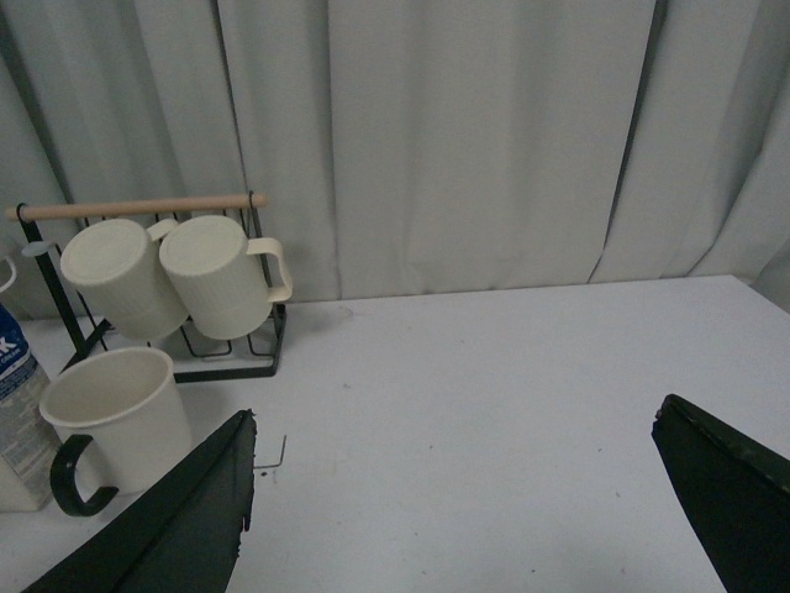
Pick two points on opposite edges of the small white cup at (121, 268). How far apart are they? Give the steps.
Real size ≈ 11.4 cm
Edge pixels: (115, 219), (130, 338)
Apparent size = √((130 - 115)² + (338 - 219)²) = 120 px
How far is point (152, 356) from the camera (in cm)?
41.5
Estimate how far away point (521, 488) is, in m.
0.397
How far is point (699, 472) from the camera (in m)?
0.085
